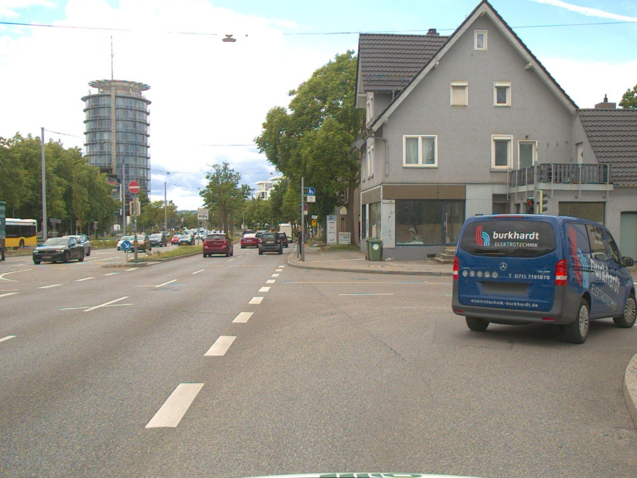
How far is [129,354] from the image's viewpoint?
8167mm

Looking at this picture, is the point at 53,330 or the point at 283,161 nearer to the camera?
the point at 53,330

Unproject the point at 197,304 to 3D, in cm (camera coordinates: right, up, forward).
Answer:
(-260, -136, 1395)

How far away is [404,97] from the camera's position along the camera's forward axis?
100 feet

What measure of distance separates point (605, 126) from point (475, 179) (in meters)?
6.37

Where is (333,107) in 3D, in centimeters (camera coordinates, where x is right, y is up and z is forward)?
(114, 933, 4782)

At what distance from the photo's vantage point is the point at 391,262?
2982cm

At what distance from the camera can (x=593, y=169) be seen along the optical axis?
88.6ft

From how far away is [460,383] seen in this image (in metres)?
6.58

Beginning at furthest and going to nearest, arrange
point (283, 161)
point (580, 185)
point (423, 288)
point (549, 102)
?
1. point (283, 161)
2. point (549, 102)
3. point (580, 185)
4. point (423, 288)

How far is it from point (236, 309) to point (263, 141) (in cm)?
3824

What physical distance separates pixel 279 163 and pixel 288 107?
196 inches

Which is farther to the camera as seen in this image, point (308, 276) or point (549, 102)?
point (549, 102)

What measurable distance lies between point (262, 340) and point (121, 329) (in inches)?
96.7

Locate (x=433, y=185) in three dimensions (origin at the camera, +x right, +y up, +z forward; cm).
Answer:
(560, 247, 3115)

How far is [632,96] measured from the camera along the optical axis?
3996 cm

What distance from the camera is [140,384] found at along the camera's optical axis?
660 cm

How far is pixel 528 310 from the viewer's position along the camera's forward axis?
9.08m

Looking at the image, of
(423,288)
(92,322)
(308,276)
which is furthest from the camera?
(308,276)

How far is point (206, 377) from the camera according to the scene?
6.82 m

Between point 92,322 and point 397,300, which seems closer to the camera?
point 92,322

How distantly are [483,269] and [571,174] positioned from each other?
770 inches

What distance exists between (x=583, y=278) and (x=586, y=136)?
74.6 ft
